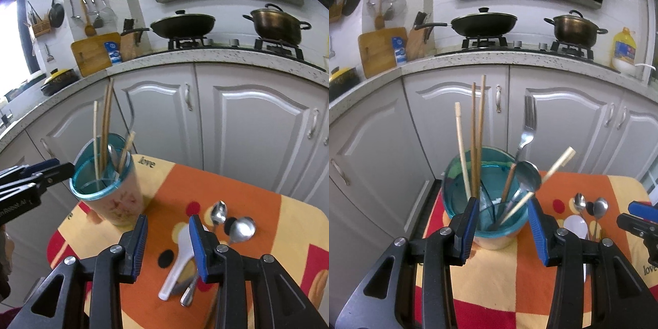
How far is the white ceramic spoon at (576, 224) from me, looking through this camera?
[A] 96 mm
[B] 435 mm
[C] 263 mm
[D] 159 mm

[C]

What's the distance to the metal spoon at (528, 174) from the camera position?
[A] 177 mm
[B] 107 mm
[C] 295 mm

[A]

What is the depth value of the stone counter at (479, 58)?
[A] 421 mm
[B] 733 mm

[A]

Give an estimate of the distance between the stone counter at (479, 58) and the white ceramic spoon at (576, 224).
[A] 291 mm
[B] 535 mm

[B]

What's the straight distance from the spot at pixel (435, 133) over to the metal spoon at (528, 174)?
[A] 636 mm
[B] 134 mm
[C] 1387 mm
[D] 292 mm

[A]

